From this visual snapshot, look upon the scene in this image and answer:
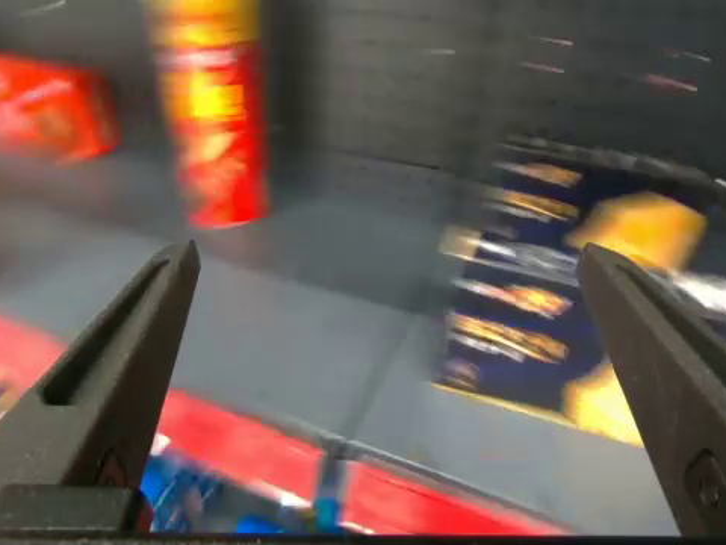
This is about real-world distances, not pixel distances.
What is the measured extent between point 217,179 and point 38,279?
171mm

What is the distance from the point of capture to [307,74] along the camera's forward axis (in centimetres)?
48.4

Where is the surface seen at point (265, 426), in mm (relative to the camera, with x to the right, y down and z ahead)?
(-60, 94, 300)

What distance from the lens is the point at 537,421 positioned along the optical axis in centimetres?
30.2

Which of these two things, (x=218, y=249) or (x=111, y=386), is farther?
(x=218, y=249)

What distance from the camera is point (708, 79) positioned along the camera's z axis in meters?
0.38

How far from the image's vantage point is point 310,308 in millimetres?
382

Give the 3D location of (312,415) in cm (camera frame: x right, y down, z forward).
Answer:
(-3.1, 8.8, 30.3)

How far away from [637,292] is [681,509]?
0.136 feet

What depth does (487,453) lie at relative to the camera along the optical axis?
28.4 centimetres

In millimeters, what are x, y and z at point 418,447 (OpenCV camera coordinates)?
(32, 101, 285)

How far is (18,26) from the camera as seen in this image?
1.775 ft

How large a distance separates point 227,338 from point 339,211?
0.640 ft

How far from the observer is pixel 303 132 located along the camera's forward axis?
52.2cm

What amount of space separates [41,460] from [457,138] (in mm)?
453

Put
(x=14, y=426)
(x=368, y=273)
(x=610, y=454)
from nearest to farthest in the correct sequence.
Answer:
1. (x=14, y=426)
2. (x=610, y=454)
3. (x=368, y=273)

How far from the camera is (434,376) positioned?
1.079 feet

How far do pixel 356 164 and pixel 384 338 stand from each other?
0.23 meters

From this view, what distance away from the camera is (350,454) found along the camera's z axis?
0.29 meters

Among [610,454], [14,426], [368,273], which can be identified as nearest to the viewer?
[14,426]

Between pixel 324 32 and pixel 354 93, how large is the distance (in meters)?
0.06

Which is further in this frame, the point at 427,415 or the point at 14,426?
the point at 427,415
